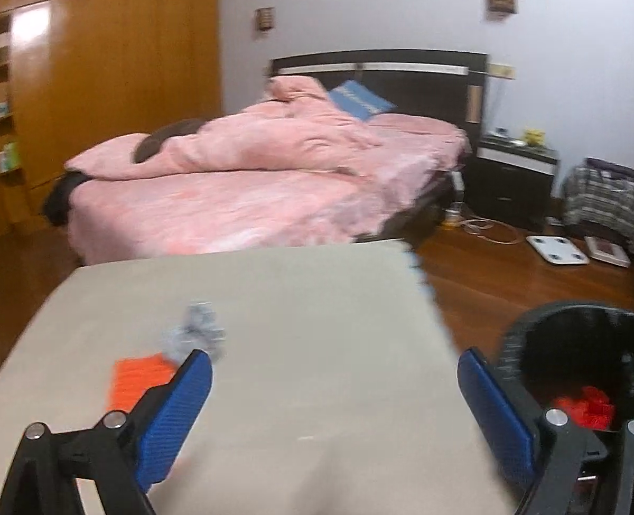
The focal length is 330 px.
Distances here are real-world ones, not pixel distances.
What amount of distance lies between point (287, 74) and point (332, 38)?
54.5 centimetres

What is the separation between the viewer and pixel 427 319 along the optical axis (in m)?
0.35

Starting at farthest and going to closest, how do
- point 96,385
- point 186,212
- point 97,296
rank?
point 186,212, point 97,296, point 96,385

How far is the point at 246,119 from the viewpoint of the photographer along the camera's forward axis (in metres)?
1.10

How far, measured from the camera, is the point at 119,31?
2.02m

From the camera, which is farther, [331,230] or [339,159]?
[339,159]

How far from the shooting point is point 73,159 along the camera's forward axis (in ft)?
4.45

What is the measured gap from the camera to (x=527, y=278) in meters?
1.21

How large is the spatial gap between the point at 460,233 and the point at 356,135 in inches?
30.70

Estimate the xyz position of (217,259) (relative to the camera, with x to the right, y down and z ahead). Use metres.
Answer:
(-0.151, 0.003, 0.476)

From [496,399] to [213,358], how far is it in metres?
0.28

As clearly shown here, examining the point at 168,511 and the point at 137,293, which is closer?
the point at 168,511

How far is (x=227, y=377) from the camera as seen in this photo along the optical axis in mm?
285

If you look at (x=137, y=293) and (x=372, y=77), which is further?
(x=372, y=77)

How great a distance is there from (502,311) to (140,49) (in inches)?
136.72

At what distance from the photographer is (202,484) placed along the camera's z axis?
0.19 metres

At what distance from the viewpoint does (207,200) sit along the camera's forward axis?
0.85 metres

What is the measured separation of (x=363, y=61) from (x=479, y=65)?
88.7 cm

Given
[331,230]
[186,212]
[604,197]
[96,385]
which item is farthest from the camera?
[604,197]

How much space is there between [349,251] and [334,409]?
276 millimetres

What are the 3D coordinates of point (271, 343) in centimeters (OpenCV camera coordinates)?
(-4.7, 8.8, 32.4)

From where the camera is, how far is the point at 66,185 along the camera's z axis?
1267 mm

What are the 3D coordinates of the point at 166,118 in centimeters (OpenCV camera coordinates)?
(-155.0, -141.7, 284.0)
